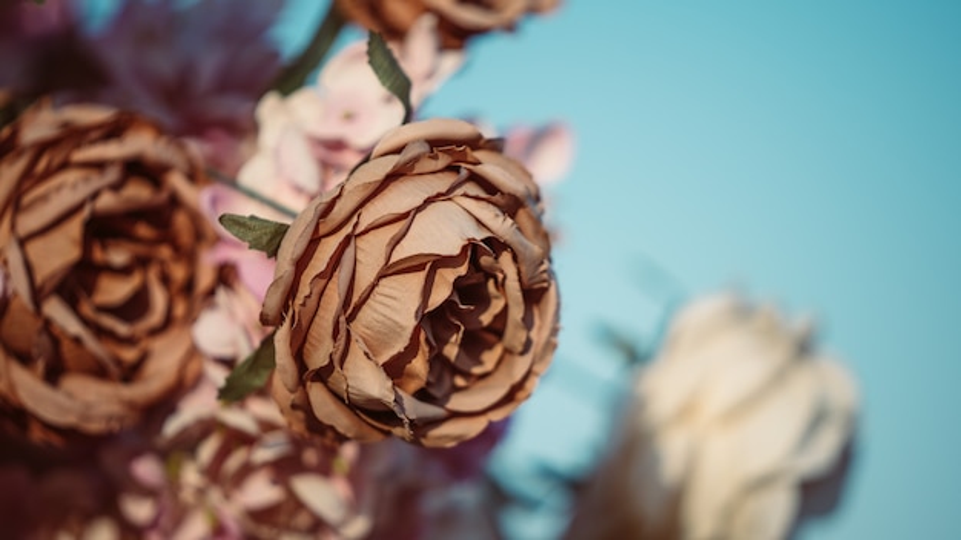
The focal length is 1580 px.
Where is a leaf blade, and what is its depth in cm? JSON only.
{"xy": [255, 232], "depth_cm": 34.1}
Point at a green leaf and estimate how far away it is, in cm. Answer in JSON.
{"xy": [389, 71], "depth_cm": 36.9}
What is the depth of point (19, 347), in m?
0.393
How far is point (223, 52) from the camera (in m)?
0.447
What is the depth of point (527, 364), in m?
0.353
